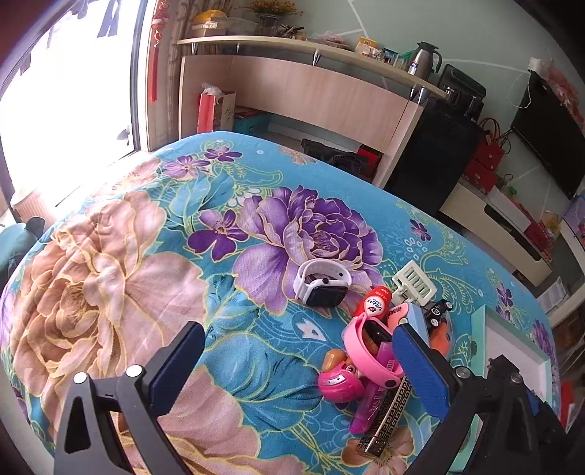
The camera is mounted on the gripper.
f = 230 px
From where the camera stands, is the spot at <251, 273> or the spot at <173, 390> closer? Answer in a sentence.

The spot at <173, 390> is nearer.

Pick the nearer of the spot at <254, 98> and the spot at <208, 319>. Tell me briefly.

Going with the spot at <208, 319>.

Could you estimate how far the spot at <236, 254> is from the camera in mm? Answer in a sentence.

I'd estimate 228 mm.

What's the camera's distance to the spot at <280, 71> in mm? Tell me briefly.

Roughly 1057 mm.

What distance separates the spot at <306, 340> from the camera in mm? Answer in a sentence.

It's roughly 187 mm from the lens.

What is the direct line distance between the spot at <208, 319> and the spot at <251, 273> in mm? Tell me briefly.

Approximately 64 mm.

